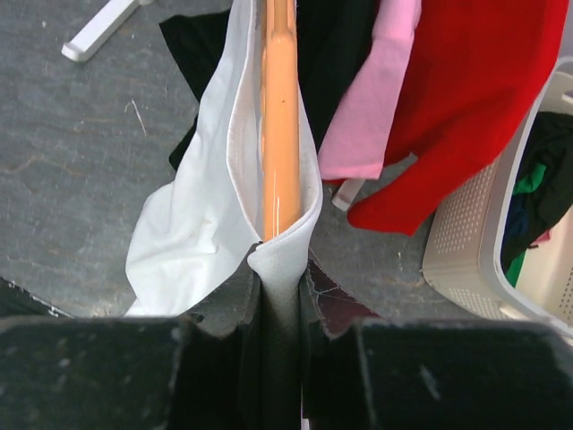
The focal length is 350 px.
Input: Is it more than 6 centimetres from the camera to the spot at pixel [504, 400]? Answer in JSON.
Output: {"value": false}
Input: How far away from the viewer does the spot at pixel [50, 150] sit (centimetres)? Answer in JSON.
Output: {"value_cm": 54.6}
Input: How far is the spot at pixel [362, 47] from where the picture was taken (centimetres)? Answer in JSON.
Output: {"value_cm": 24.1}
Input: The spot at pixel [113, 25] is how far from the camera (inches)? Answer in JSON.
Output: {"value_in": 23.3}
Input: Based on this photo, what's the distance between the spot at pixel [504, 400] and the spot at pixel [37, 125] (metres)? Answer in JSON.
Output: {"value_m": 0.686}
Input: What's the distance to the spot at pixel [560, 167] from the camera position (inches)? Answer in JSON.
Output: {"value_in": 19.3}
